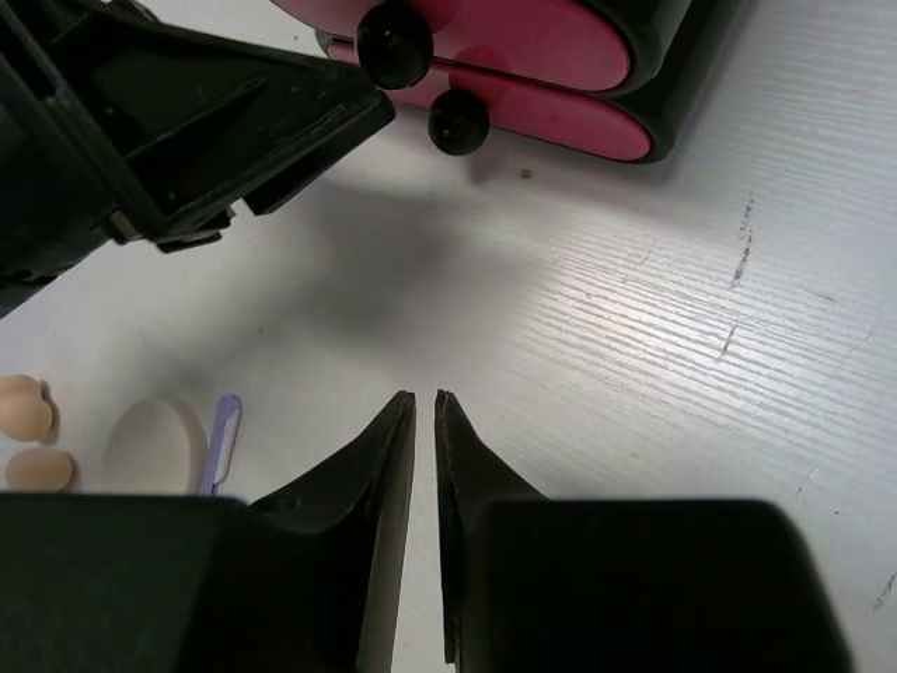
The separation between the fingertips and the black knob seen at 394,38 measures 14.2 centimetres.
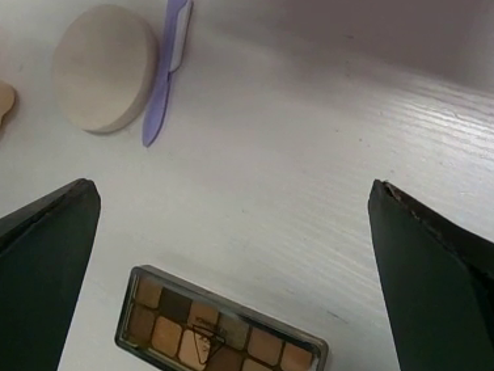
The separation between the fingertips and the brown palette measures 16.9 centimetres.
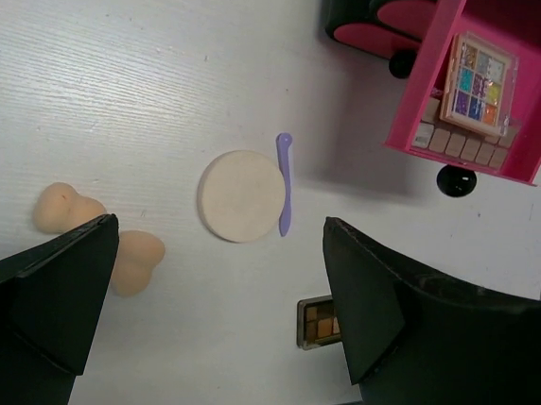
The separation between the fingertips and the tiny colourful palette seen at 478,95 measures 27.1 centimetres.
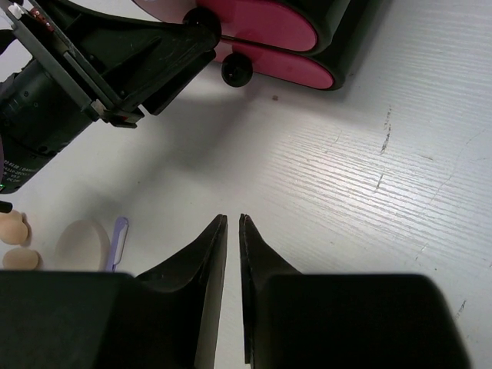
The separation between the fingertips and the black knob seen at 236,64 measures 17.5 centimetres.
